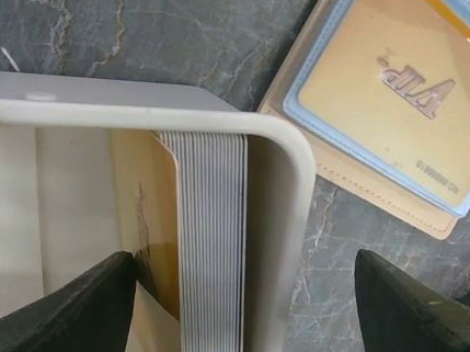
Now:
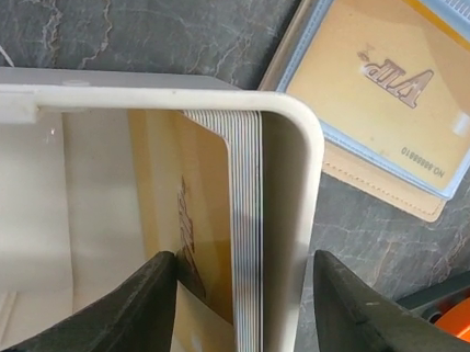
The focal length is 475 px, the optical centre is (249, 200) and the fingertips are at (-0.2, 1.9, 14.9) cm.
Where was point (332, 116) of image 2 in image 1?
[346, 125]
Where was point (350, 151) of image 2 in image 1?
[362, 163]
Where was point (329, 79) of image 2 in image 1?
[345, 85]
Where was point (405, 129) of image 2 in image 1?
[422, 142]
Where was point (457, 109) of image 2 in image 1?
out of view
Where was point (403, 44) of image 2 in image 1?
[425, 50]
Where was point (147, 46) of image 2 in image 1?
[161, 51]
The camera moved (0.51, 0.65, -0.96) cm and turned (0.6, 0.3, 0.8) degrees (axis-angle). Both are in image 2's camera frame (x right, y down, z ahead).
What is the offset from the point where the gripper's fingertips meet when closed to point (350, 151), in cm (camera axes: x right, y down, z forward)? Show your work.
In image 1: (362, 163)
Lens distortion: small
Corrected for the turn = (362, 163) rotated by (-0.6, -0.3, -0.8) degrees = (359, 166)
Parallax in y = 166 - 151 = 15 px
Pixels from centre = 166 - 200 = -34 px
Depth = (focal length × move down - pixels from centre × move ahead) / parallax = (475 × 0.65 - (-34) × (-0.96)) / 15 = (308.75 - 32.64) / 15 = 276.11 / 15 = 18.4 cm
Right of the camera = (x - centre x) × depth / focal length = (350 - 249) × 18.4 / 475 = 3.9 cm
Down from the camera = (y - centre y) × depth / focal length = (151 - 200) × 18.4 / 475 = -1.9 cm
From the fingertips = (right, down, depth) - fingertips = (3.9, -1.9, 18.4) - (-0.2, 1.9, 14.9) = (4.1, -3.8, 3.5) cm
Between the fingers? no
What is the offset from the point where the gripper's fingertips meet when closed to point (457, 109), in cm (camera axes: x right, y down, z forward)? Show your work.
In image 1: out of view, so can't triangulate
Depth ≈ 18.8 cm
Right of the camera = (x - centre x) × depth / focal length = (457 - 249) × 18.8 / 475 = 8.2 cm
Down from the camera = (y - centre y) × depth / focal length = (109 - 200) × 18.8 / 475 = -3.6 cm
From the fingertips = (right, down, depth) - fingertips = (8.2, -3.6, 18.8) - (-0.2, 1.9, 14.9) = (8.4, -5.5, 3.9) cm
Between the fingers? no
